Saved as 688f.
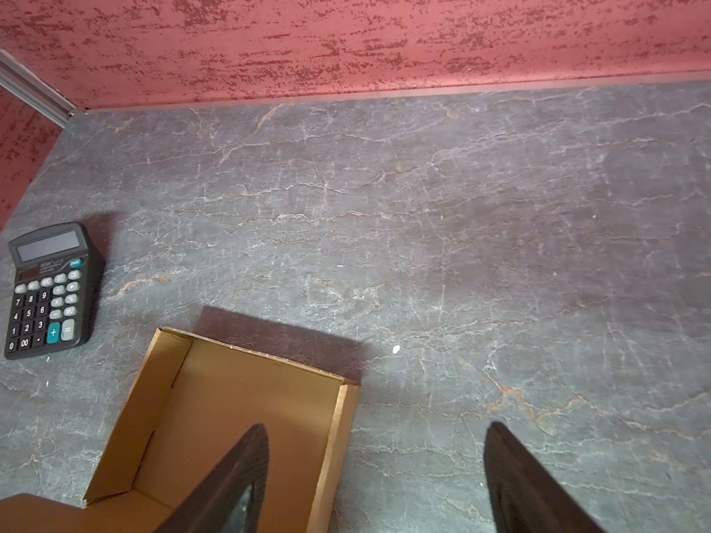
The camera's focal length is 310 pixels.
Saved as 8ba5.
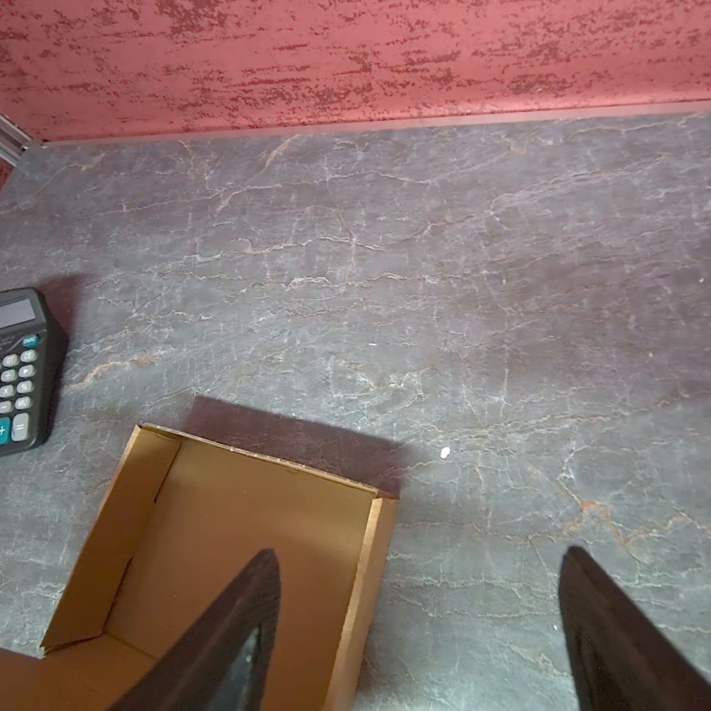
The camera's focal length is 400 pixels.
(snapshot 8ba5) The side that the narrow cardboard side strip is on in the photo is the left.
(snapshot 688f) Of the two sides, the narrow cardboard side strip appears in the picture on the left.
